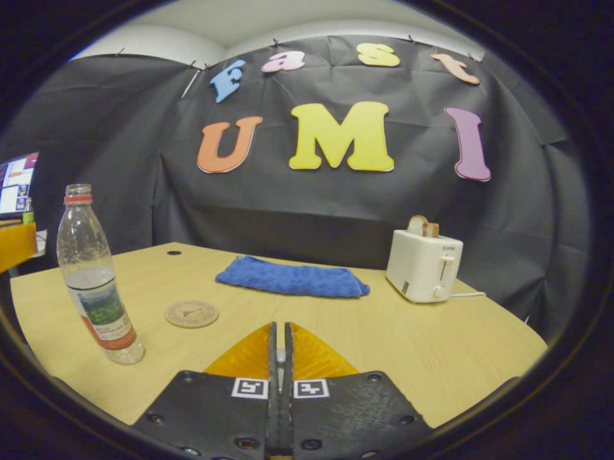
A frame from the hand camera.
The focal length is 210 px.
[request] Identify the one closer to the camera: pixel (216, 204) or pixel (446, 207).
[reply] Pixel (446, 207).
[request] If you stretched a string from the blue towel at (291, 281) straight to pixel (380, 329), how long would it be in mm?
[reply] Around 238 mm.
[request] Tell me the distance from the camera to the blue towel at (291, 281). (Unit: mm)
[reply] Estimated at 455 mm.
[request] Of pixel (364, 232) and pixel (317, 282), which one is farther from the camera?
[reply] Pixel (364, 232), it's more distant.
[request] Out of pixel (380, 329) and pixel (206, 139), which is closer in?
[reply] Pixel (380, 329).
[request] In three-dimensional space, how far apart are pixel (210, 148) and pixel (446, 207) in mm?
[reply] It's about 988 mm.
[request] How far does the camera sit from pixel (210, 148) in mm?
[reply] Roughly 796 mm from the viewpoint.
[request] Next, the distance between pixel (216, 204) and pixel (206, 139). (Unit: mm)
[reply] It's about 396 mm.
